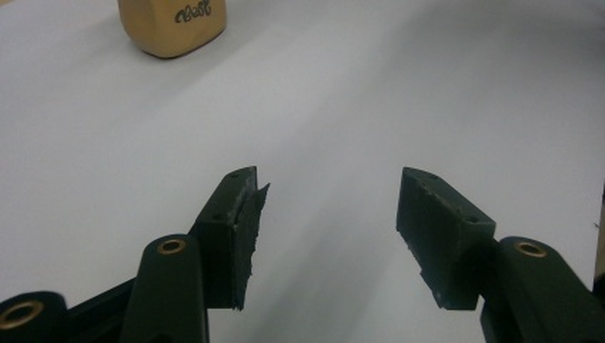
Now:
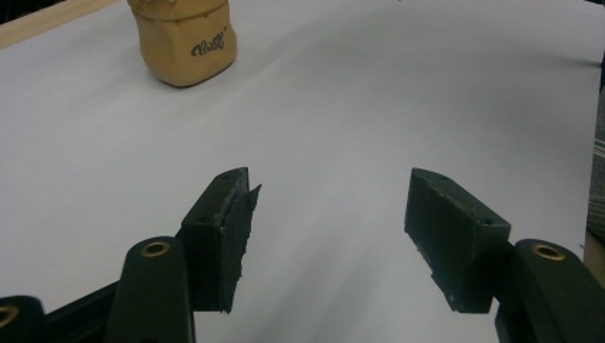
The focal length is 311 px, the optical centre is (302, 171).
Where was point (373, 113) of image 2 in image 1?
[374, 84]
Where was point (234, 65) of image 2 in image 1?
[224, 33]
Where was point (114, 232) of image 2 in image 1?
[96, 215]
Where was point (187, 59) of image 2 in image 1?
[171, 26]
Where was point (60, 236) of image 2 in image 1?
[37, 220]
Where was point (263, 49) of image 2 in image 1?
[255, 16]
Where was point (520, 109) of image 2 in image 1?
[532, 78]
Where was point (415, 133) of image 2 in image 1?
[420, 105]
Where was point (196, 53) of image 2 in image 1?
[180, 20]
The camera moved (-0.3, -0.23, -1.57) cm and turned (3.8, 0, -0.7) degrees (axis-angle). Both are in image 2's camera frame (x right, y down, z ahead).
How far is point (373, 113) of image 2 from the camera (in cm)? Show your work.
In image 1: (374, 84)
Lens distortion: small
Without the rotation = (374, 84) rotated by (-3.8, 0, 0.7) degrees = (374, 107)
Shift in y = 107 - 113 = -6 px, too small to triangulate
Depth by eye ≈ 27.0 cm
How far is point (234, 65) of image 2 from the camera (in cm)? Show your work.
In image 1: (224, 33)
Lens distortion: small
Without the rotation = (224, 33) rotated by (-3.8, 0, 0.7) degrees = (228, 56)
Shift in y = 56 - 65 = -9 px, too small to triangulate
Depth by eye ≈ 30.2 cm
